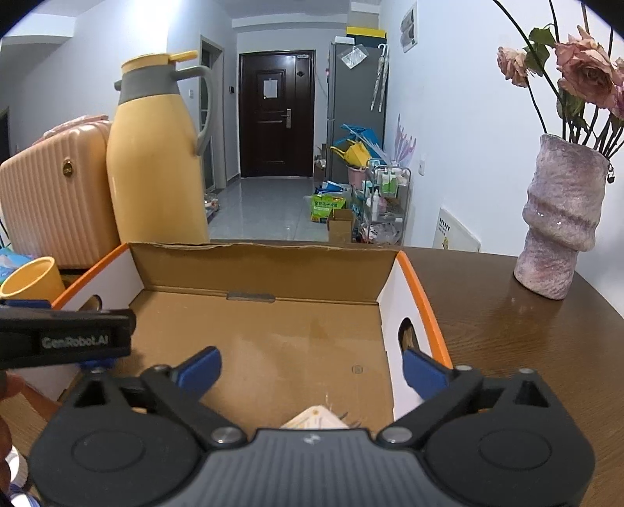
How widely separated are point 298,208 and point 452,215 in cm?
218.6

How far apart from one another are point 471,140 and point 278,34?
4.082 metres

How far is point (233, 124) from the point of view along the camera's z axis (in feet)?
12.725

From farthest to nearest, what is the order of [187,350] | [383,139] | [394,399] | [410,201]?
[383,139], [410,201], [187,350], [394,399]

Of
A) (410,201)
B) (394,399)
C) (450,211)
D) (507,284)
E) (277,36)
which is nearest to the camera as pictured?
(394,399)

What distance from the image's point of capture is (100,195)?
32.2 centimetres

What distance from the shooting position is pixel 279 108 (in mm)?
3885

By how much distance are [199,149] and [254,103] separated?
174.96 inches

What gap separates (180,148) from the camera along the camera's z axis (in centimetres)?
31.8

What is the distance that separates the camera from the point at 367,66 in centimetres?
218.2

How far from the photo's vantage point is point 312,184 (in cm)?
403.4

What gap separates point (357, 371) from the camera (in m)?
0.246

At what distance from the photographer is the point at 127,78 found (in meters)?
0.251

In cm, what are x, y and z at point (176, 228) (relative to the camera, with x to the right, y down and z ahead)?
(-18.6, -7.3, 36.1)

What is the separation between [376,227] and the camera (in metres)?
1.986

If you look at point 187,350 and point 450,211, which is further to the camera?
point 450,211

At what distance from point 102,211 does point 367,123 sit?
107.35 inches

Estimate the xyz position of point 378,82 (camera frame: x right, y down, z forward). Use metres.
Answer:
(0.631, -1.919, 2.260)

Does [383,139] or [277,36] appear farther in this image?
[277,36]

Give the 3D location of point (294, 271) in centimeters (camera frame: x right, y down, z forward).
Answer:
(-2.0, -1.2, 31.7)

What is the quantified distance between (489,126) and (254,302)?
1.041 m

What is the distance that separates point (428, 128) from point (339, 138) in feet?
4.260
